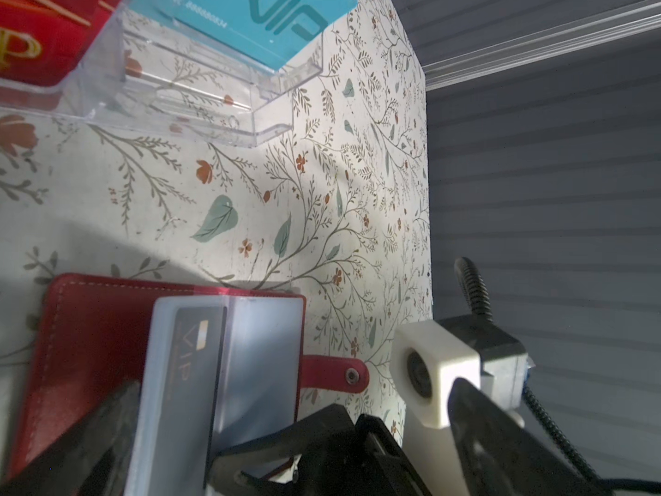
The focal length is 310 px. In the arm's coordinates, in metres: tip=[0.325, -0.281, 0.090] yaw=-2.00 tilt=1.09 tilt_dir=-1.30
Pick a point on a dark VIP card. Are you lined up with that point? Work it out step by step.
Dark VIP card: at (198, 333)
Going straight down, the gripper lands at: (181, 370)
Gap right in the picture ≈ 0.010 m
Gap up in the picture ≈ 0.011 m
Picture right, in the arm's axes = (cos(yaw), sin(yaw)) = (cos(-2.00), sin(-2.00)) = (-0.416, -0.909)
Picture up, in the arm's axes = (-sin(yaw), cos(yaw)) = (0.909, -0.416)
Move = gap right × picture right + gap up × picture up = 0.010 × (-0.416, -0.909) + 0.011 × (0.909, -0.416) = (0.006, -0.014) m
Target = tip + move = (0.325, -0.281) + (0.006, -0.014) = (0.331, -0.295) m
Distance to move = √(0.006² + (-0.014)²) = 0.015 m
Lined up (within 0.02 m)? 0.015 < 0.02, so yes
